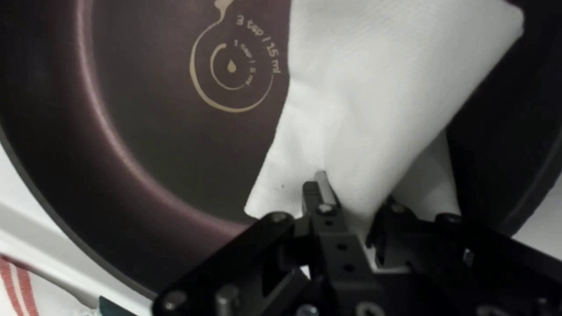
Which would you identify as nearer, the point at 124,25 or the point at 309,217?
the point at 309,217

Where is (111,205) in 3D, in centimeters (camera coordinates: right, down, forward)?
(-12.8, 3.6, 24.3)

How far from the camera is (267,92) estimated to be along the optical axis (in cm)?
20.8

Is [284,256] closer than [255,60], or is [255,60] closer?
[284,256]

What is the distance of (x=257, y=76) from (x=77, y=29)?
138 mm

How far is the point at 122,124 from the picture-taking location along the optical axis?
0.249m

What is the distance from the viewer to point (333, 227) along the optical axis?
0.367 ft

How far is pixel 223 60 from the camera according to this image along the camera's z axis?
0.210 meters

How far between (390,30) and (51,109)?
0.785ft

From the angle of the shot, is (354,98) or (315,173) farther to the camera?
(315,173)

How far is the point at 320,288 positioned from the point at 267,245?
0.93 inches

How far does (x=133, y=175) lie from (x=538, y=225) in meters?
0.272

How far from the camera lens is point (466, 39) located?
0.360ft

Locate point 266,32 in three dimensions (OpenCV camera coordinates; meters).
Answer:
(-0.008, -0.077, 0.196)

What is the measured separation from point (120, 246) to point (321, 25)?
201mm

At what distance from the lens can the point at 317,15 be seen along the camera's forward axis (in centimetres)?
14.4

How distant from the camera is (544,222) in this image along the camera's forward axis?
0.180 meters

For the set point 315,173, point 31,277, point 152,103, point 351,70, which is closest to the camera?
point 351,70

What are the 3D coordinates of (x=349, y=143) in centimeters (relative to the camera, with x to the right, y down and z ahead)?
(2.9, -0.6, 13.8)

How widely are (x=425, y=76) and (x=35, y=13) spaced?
25.1 cm

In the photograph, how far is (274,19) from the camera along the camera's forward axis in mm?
193

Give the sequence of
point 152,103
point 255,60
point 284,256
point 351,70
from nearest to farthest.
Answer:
point 284,256 < point 351,70 < point 255,60 < point 152,103

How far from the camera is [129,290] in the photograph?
298 millimetres
